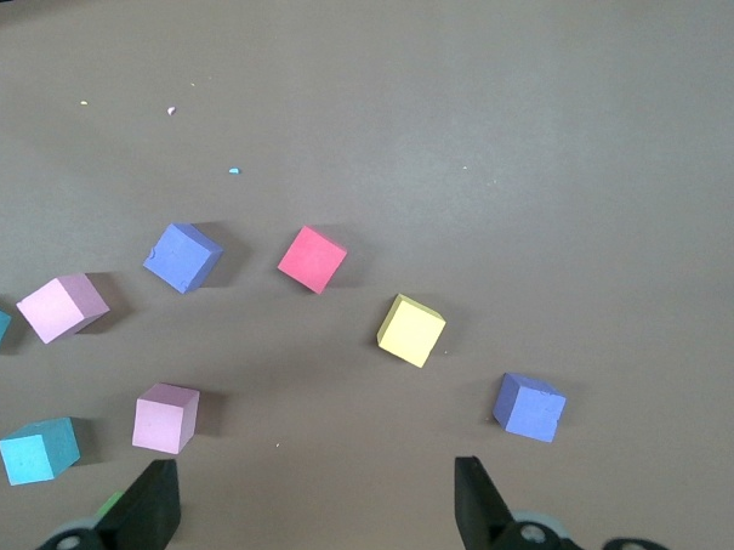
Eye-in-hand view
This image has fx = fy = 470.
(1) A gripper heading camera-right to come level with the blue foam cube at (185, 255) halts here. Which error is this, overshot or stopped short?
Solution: overshot
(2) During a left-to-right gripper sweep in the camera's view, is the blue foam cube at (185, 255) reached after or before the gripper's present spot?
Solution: before
